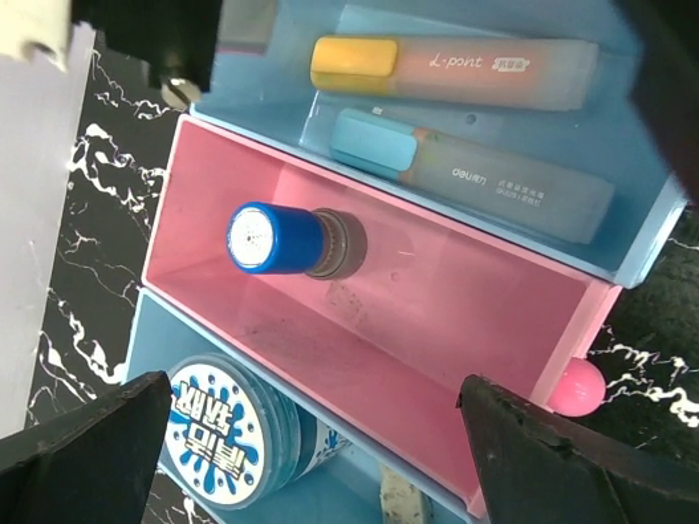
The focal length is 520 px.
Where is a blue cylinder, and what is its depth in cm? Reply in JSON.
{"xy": [272, 239], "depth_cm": 19.5}
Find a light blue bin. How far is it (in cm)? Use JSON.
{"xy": [263, 98], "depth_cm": 22.8}
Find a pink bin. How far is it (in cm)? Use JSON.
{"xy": [446, 304], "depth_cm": 22.6}
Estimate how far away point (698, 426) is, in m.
0.182
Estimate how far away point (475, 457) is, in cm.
14.2
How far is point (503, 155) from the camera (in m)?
0.201
